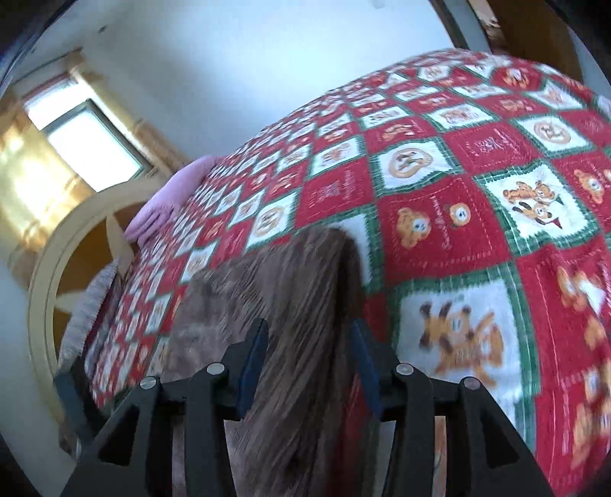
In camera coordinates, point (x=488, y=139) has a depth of 16 cm.
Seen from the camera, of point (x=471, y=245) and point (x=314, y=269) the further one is point (x=314, y=269).
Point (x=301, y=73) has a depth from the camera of 139 cm.
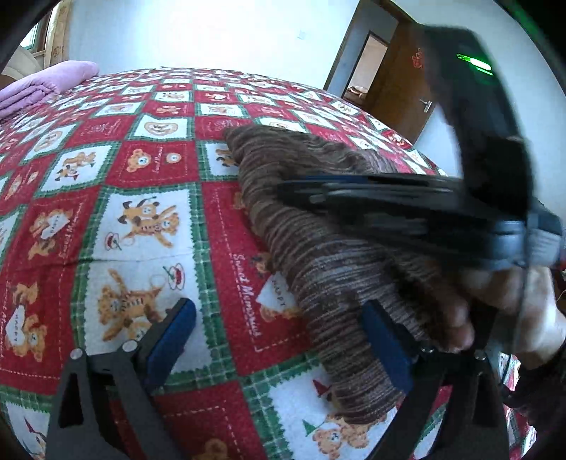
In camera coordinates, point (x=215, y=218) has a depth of 16 cm.
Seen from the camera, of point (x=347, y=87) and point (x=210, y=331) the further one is point (x=347, y=87).
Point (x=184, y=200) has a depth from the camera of 16 cm.
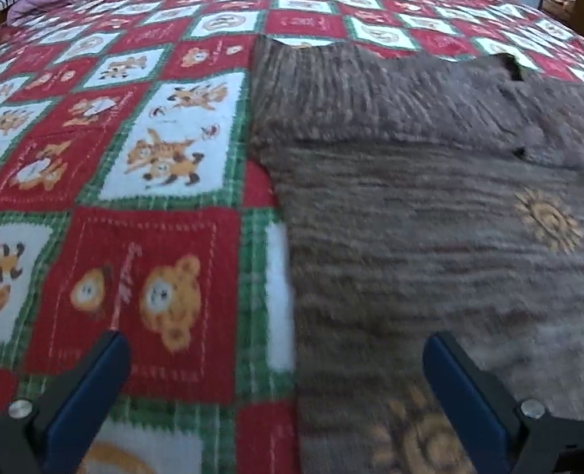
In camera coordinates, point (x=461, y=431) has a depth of 8 cm.
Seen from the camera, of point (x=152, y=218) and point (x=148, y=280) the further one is point (x=152, y=218).
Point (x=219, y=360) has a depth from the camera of 12 cm.
